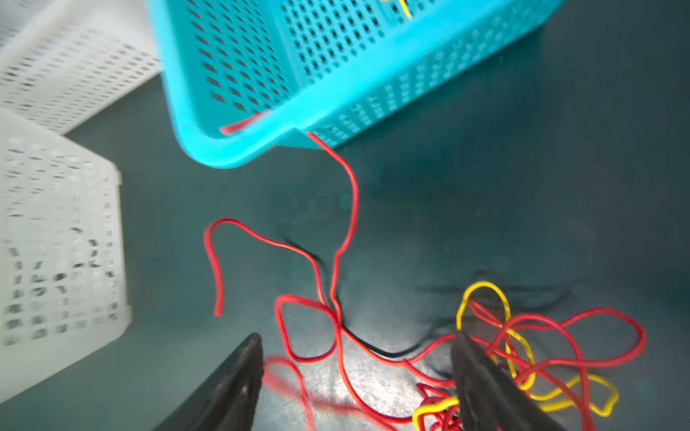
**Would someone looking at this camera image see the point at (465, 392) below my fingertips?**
yes

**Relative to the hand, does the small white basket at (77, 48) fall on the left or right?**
left

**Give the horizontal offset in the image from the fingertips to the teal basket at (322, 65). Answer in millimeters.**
left 28 mm

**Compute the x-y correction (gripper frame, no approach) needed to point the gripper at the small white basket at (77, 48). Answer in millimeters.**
left 254 mm / up 110 mm

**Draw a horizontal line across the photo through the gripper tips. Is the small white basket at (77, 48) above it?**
yes

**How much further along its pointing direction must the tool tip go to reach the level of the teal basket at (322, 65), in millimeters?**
approx. 193 mm

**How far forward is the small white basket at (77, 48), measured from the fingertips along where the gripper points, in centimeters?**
approx. 20.2 cm

